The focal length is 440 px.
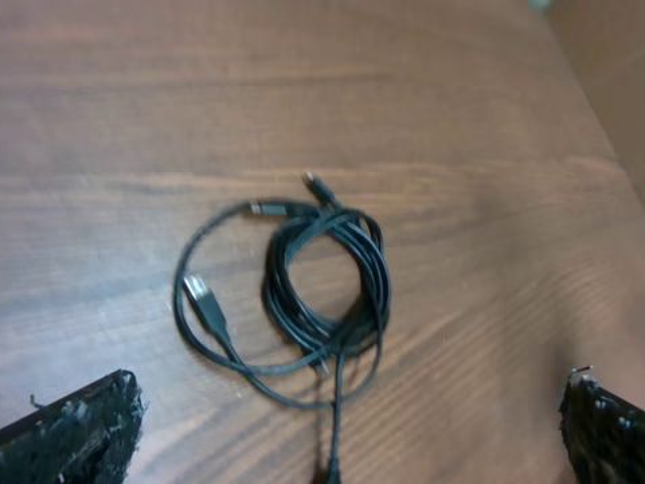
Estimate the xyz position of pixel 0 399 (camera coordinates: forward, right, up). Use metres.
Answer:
(0.228, -0.159, -0.078)

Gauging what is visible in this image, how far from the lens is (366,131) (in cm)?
44.9

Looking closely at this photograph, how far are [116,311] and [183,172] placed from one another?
4.32 inches

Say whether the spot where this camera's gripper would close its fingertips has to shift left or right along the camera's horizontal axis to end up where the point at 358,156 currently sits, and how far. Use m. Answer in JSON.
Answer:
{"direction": "right", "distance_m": 0.029}

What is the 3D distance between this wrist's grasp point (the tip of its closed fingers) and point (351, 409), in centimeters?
24.5

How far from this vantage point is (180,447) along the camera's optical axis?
0.26 metres

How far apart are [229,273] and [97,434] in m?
0.23

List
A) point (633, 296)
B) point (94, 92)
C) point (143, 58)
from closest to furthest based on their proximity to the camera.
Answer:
point (94, 92) < point (143, 58) < point (633, 296)

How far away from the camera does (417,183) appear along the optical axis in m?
0.46

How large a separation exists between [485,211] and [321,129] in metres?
0.23

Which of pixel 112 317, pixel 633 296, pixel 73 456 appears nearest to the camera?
pixel 73 456

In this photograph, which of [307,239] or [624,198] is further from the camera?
[624,198]

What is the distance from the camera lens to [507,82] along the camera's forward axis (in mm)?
677

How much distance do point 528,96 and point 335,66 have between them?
16.22 inches

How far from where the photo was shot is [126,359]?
26.2 cm

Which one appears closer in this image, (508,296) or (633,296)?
(508,296)

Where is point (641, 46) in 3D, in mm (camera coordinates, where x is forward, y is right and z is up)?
(778, 607, 373)

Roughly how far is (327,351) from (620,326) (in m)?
0.49

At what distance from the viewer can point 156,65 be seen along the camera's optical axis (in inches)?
13.73

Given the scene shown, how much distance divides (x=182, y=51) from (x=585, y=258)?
22.45 inches

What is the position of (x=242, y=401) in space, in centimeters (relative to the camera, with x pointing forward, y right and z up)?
(28.6, -5.1, -10.3)

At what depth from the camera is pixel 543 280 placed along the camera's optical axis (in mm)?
518

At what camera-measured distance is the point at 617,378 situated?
1.727ft

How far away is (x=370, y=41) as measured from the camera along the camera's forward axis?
0.52m

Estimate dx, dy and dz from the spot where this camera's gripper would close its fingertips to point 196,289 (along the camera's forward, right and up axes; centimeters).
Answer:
(19.8, -8.8, 0.3)

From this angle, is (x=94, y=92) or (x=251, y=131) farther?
(x=251, y=131)

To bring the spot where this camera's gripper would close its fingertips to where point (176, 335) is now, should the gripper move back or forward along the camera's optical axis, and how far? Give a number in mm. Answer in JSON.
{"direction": "forward", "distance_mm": 186}
